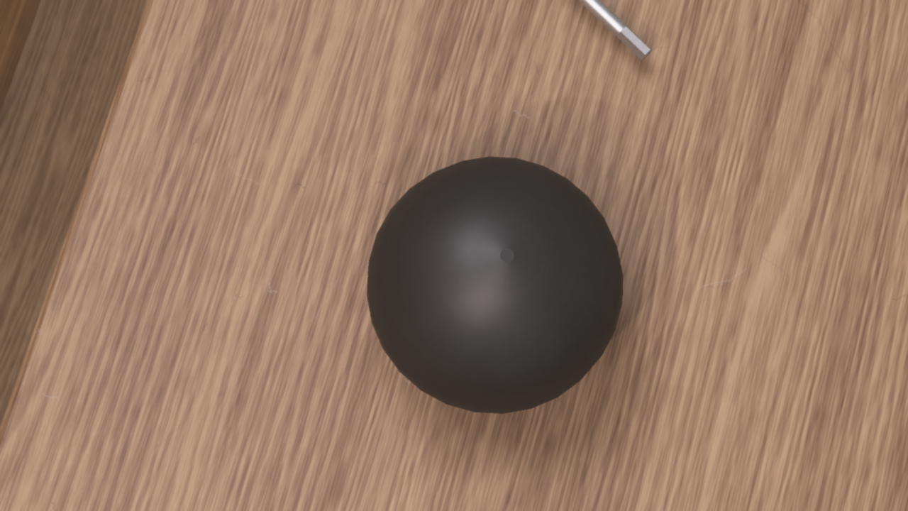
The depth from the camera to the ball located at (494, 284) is 43.6 cm.
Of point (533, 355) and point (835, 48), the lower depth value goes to point (533, 355).
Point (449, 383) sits 45.0 cm from the camera.
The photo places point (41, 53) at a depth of 124.0 cm.
